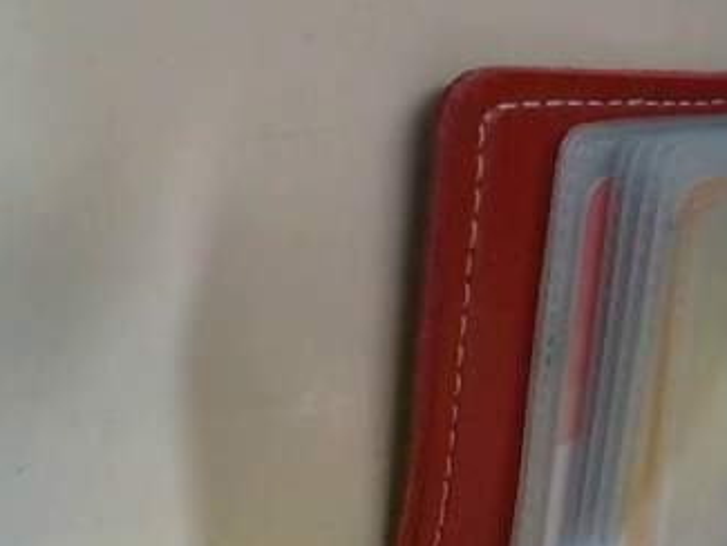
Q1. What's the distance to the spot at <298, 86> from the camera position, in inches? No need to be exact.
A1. The camera is 3 in from the spot at <298, 86>.

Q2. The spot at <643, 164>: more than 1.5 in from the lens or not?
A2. Yes

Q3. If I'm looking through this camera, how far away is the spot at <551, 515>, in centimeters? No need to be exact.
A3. About 9 cm from the camera.

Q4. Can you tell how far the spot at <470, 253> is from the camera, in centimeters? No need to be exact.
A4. The depth is 8 cm.

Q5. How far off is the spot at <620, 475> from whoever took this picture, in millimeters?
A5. Maybe 94 mm.

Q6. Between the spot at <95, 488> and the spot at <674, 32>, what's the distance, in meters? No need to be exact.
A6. I'd say 0.07 m.

